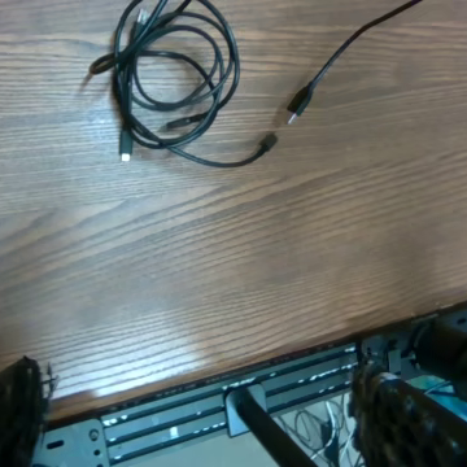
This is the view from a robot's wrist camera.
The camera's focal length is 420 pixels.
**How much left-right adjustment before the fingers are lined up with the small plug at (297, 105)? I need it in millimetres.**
103 millimetres to the right

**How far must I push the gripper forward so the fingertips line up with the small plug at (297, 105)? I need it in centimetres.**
41.6 centimetres

